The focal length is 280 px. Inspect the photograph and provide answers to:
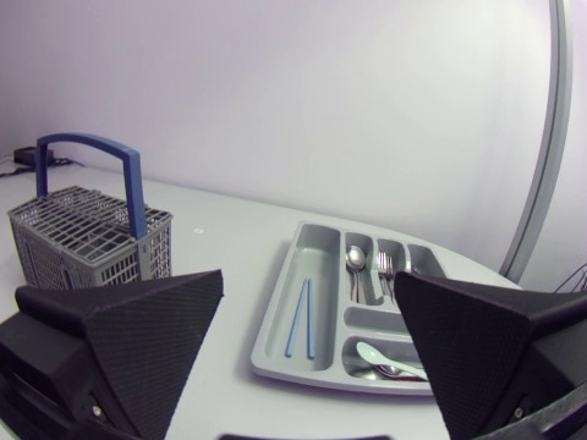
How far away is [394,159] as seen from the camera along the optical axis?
74.4cm

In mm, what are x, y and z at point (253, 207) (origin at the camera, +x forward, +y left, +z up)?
(767, 111, 35)

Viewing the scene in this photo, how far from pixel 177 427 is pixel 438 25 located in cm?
101.0

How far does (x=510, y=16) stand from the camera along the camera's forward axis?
51.0cm

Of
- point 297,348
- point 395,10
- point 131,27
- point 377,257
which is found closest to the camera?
point 297,348

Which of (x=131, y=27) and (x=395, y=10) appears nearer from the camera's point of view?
(x=395, y=10)

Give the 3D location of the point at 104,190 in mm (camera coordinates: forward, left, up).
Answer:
(681, 561, 80)

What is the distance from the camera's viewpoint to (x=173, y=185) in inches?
32.62

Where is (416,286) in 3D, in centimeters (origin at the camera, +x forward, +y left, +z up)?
(8.3, -4.0, -2.2)

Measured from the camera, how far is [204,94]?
0.74 metres

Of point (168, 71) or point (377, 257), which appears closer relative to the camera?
point (377, 257)

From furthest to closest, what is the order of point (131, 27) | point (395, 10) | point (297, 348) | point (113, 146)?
1. point (131, 27)
2. point (395, 10)
3. point (297, 348)
4. point (113, 146)

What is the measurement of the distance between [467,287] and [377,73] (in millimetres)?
763

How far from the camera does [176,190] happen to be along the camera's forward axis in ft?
2.58

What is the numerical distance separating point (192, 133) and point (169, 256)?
0.56 meters

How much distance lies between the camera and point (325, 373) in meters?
0.24

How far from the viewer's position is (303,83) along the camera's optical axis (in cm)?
70.2

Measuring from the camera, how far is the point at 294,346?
31.3cm

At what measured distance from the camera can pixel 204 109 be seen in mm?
752

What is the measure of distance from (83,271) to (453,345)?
0.898 ft

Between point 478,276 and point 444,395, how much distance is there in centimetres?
63.2

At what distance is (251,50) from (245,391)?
0.79 meters

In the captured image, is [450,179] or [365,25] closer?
[365,25]
